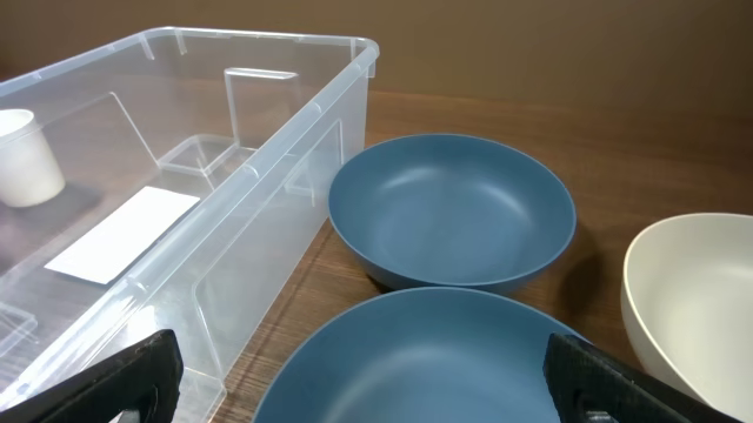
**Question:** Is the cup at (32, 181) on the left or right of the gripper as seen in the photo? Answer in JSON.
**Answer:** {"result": "left"}

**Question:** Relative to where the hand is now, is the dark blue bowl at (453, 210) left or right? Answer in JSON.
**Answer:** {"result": "right"}

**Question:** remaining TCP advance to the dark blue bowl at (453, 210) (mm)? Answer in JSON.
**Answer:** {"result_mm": 271}

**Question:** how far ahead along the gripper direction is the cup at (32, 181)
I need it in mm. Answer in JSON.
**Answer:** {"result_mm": 242}

